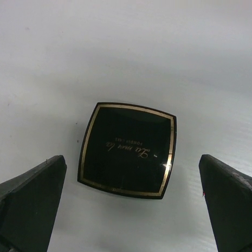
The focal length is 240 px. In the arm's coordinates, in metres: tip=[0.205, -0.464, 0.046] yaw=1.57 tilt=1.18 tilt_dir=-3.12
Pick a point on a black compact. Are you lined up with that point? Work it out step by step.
Black compact: pixel (127, 149)
Spot straight below the gripper: (134, 164)
Offset right in the image ≈ -0.005 m
Offset up in the image ≈ 0.011 m
Image right, in the arm's axes = (cos(yaw), sin(yaw)) = (cos(1.57), sin(1.57)) = (0.001, 1.000)
Image up, in the arm's axes = (-sin(yaw), cos(yaw)) = (-1.000, 0.001)
Move = offset right * image right + offset up * image up = -0.005 * (0.001, 1.000) + 0.011 * (-1.000, 0.001) = (-0.011, -0.005) m
Target = tip + move = (0.205, -0.464) + (-0.011, -0.005) = (0.194, -0.469) m
Length of the move = sqrt((-0.011)^2 + (-0.005)^2) = 0.012 m
Lined up (within 0.02 m)? 0.012 < 0.02, so yes
